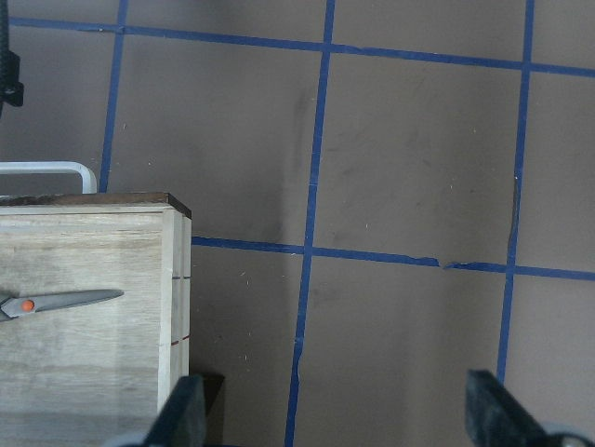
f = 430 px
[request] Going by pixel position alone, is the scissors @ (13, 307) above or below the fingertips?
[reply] Above.
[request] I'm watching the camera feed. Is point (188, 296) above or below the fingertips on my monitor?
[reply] Above.
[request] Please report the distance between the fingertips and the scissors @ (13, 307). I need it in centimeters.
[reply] About 34.7 cm.
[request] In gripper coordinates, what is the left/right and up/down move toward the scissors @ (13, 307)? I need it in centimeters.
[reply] Left by 26.8 cm / down by 3.9 cm.
